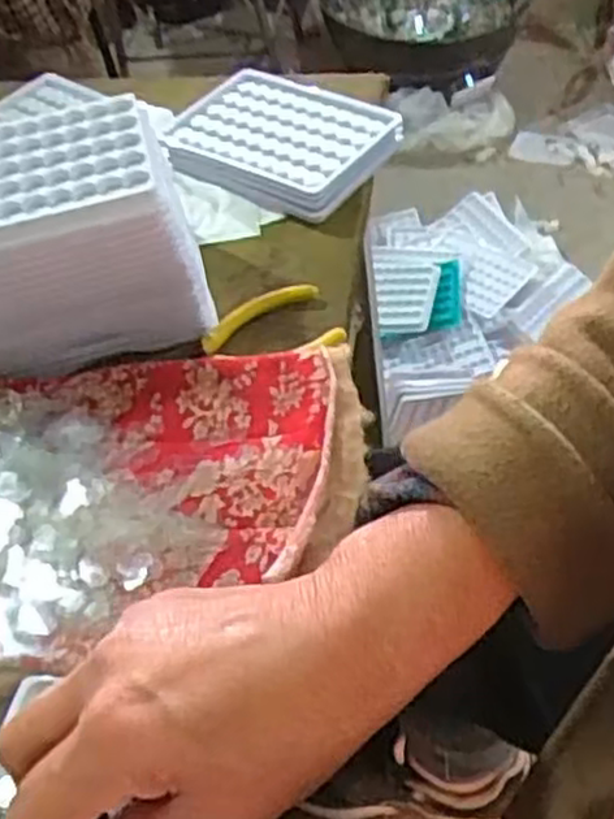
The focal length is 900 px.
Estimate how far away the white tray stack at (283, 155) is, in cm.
56.9
